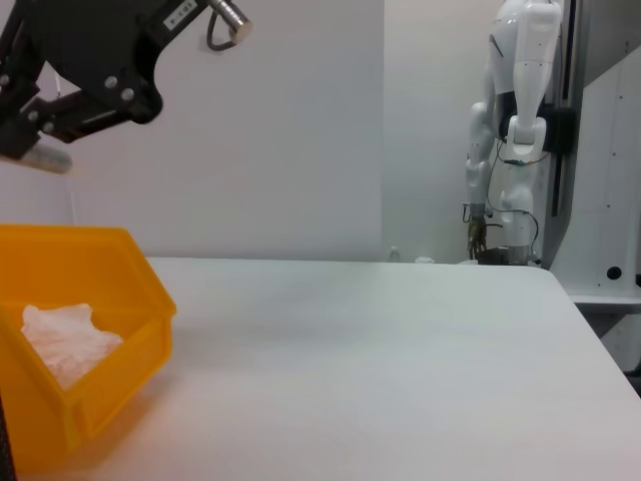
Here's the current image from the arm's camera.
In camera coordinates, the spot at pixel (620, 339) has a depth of 1.973 m.
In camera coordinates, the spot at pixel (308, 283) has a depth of 0.686 m.
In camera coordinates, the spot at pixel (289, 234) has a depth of 0.782 m.
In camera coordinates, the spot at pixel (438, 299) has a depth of 0.630 m.
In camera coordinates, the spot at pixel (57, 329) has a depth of 0.425 m.
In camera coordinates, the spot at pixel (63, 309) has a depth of 0.447 m.
